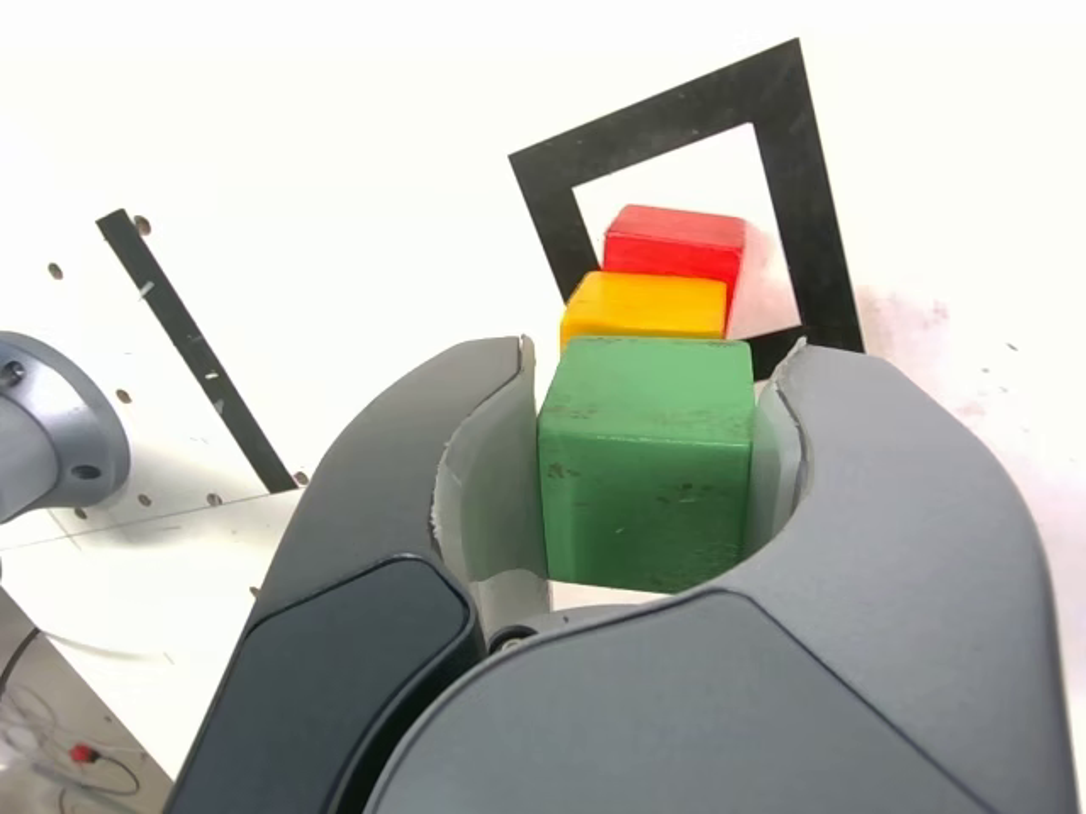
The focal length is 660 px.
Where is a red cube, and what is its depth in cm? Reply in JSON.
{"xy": [650, 241], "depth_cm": 19.2}
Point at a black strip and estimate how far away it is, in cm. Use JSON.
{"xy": [119, 229], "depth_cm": 29.0}
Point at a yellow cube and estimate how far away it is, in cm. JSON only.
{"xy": [613, 304], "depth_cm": 17.6}
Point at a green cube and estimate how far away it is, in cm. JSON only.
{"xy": [613, 492], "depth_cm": 11.0}
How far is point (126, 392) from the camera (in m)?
0.338
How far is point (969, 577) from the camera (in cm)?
6.1
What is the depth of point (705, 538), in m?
0.111
